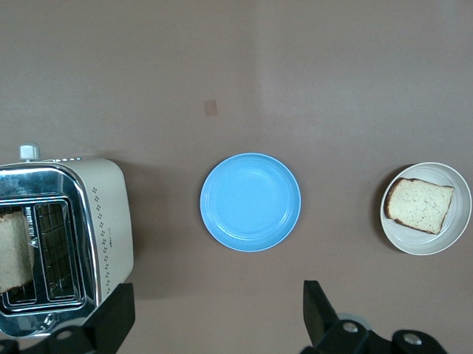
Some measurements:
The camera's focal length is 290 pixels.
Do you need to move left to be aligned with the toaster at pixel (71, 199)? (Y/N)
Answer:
Y
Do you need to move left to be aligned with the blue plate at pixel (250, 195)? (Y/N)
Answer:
N
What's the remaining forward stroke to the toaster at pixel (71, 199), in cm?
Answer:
I'd say 22.4 cm.
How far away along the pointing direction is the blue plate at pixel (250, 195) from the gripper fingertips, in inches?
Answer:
Approximately 16.4 in.
